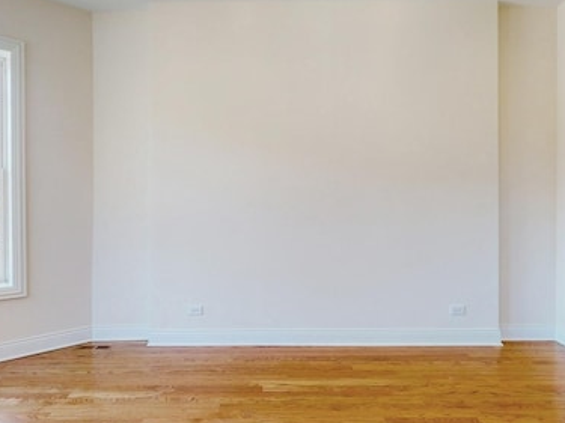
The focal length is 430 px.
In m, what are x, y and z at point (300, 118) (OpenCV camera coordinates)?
(0.13, -0.78, 3.60)

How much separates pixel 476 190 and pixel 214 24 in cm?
256

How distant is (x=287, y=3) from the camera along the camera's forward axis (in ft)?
11.6

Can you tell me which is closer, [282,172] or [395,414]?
[395,414]

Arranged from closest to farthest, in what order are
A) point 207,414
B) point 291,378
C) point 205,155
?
point 207,414
point 291,378
point 205,155

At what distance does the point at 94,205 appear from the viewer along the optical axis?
11.7ft

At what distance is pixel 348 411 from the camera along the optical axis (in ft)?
8.13

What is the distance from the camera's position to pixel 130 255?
364 centimetres

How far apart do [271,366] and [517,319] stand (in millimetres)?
2214

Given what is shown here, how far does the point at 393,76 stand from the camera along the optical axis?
3670mm

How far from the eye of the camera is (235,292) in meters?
3.60

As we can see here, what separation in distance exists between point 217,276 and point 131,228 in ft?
2.85

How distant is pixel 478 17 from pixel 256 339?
10.5ft

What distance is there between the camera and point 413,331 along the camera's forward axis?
12.2ft

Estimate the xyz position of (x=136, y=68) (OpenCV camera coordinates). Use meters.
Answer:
(-1.28, -1.25, 3.60)

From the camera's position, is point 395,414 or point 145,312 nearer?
point 395,414

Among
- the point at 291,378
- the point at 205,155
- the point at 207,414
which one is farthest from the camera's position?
the point at 205,155

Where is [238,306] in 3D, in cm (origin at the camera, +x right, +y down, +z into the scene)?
(-38, 80, 360)

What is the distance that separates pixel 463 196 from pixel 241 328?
84.0 inches

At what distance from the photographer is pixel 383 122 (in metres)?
3.67

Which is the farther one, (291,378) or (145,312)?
(145,312)

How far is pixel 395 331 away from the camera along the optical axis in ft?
12.2

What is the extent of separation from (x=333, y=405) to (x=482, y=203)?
2.15 metres
